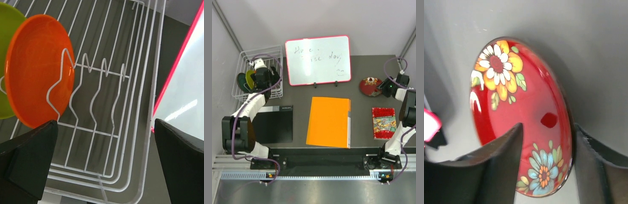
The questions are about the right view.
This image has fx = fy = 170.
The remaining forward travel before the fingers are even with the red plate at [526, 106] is 2.2cm.
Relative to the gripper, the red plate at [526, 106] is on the left.
